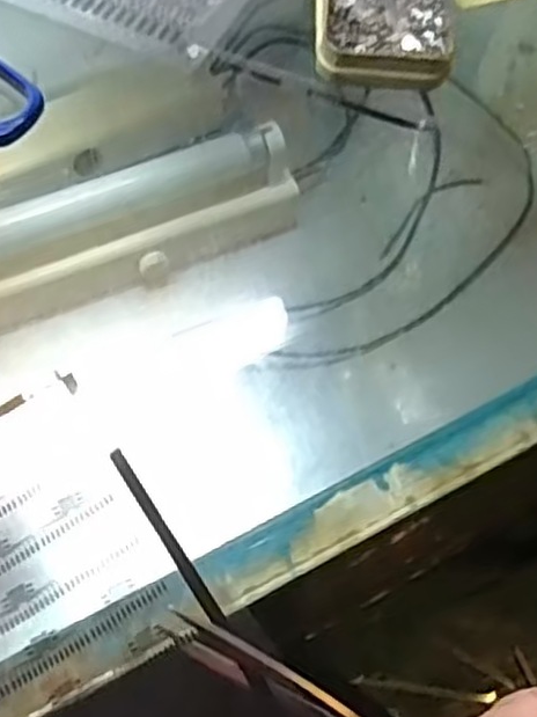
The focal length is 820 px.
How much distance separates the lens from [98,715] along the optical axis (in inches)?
14.41

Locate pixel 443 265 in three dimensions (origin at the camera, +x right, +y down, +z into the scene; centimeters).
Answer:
(11.6, -5.9, 57.5)

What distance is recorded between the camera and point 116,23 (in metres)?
0.410

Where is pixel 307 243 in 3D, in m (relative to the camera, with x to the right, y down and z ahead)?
(0.025, -0.075, 0.572)

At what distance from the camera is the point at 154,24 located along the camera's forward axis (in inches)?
16.18

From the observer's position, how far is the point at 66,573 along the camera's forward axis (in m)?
0.265

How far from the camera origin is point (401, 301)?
55.5cm

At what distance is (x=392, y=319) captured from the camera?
549mm

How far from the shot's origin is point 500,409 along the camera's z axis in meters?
0.326

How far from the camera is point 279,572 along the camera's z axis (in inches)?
11.17

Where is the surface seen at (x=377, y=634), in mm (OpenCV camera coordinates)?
(140, 361, 1052)

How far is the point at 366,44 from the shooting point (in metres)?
0.411
